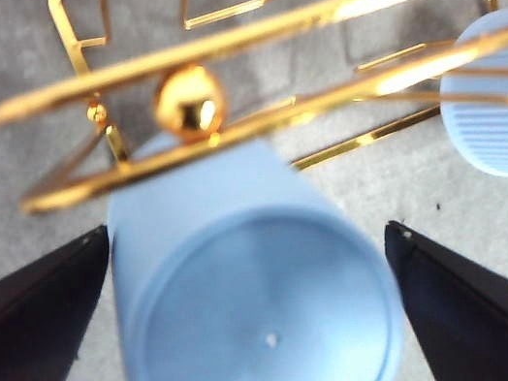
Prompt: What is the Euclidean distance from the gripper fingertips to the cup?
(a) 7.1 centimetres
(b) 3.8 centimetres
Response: b

